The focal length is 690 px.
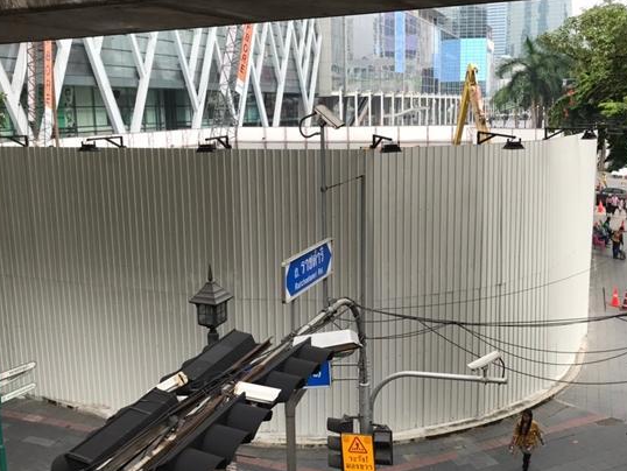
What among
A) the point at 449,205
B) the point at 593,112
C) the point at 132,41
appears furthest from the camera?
the point at 132,41

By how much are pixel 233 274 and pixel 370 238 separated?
8.44 feet

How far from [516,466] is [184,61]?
132 feet

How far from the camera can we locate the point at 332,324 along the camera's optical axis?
11863mm

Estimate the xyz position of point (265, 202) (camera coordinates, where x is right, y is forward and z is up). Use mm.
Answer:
(-844, 12144, 583)

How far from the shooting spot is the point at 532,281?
13949mm

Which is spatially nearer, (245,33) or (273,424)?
(273,424)

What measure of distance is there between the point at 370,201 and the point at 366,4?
202 inches

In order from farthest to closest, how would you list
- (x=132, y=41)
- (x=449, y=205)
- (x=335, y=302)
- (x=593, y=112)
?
(x=132, y=41)
(x=593, y=112)
(x=449, y=205)
(x=335, y=302)

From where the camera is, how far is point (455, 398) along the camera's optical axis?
1297cm

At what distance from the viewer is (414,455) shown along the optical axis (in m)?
12.2

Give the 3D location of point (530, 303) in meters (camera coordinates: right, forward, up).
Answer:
(4.46, 13.99, -1.40)

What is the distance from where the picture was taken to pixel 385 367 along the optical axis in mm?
12401

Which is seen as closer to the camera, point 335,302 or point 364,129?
point 335,302

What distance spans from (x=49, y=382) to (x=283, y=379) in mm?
10108

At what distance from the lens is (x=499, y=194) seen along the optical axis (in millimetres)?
12686

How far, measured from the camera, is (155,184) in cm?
1281

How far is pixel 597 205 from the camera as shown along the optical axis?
41.8 metres

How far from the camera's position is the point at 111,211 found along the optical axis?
1329 cm

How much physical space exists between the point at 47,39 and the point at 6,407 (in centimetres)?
866

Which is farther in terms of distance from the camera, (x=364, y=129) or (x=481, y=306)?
(x=364, y=129)

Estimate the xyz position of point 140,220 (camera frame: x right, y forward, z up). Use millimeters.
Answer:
(-3232, 13054, 274)

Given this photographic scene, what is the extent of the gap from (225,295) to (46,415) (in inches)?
286
